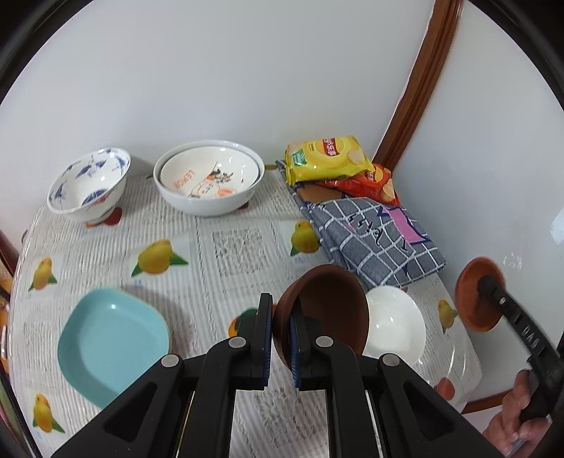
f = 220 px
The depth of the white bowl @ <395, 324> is 28.3 cm.
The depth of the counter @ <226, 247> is 32.6 cm.
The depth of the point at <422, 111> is 42.9 cm.
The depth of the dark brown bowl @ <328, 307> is 13.5 cm.
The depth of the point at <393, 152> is 56.1 cm.
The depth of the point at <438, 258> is 36.0 cm.
